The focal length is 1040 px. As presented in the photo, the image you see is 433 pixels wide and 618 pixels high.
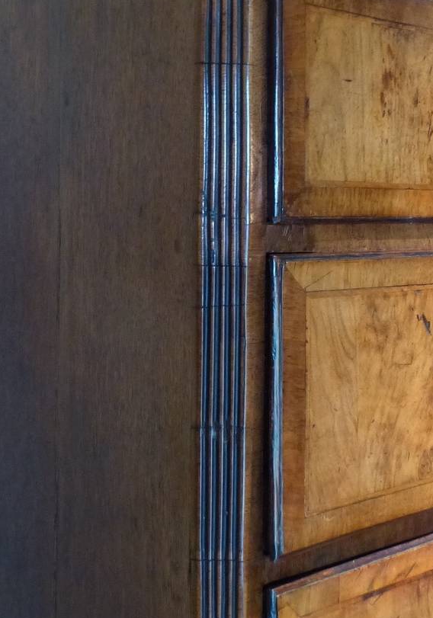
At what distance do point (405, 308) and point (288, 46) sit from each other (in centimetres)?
21

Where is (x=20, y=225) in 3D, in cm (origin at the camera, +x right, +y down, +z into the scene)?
(-16, -7, 86)

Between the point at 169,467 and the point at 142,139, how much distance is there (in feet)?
0.74

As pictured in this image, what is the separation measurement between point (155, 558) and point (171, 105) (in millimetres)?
309

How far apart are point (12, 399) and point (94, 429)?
5.0 inches

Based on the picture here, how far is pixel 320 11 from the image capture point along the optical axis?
2.27 ft

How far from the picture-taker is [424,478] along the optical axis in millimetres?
793

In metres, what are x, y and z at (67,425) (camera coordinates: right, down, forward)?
(-0.11, 0.09, 0.82)

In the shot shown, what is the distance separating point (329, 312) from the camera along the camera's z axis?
711 millimetres

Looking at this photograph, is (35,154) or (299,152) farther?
(35,154)

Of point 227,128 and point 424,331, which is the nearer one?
point 227,128

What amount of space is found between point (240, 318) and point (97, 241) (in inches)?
6.1

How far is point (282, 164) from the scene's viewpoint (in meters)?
0.68

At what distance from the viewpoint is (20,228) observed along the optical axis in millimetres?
864

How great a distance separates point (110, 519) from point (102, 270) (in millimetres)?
181

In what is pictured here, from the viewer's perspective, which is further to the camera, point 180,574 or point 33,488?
point 33,488

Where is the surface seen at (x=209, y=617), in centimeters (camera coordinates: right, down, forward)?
(0, 20, 69)

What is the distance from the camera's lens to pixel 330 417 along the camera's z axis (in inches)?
28.3

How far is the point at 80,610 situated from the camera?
0.81 metres

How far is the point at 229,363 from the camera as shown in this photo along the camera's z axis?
2.20 ft

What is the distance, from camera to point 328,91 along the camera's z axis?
0.70m
